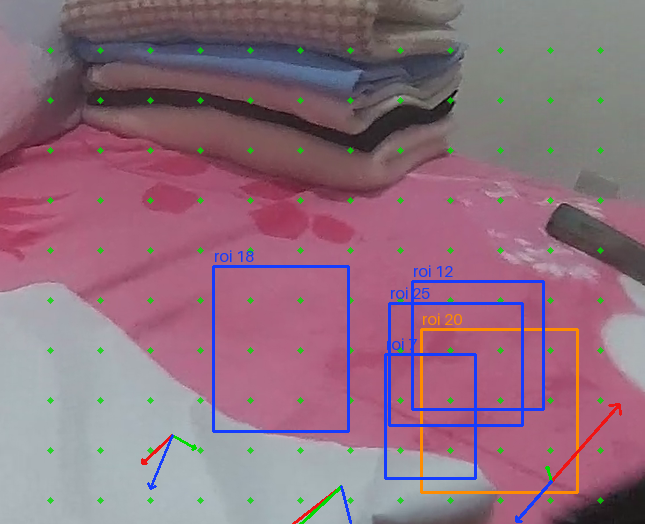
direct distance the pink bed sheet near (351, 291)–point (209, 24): 24.5 cm
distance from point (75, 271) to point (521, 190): 40.0 cm
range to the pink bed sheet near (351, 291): 37.1 cm
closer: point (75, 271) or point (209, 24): Point (75, 271)
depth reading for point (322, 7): 42.2 cm
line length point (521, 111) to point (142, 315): 112.6 cm
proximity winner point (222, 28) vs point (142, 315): Point (142, 315)
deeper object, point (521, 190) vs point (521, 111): Point (521, 111)
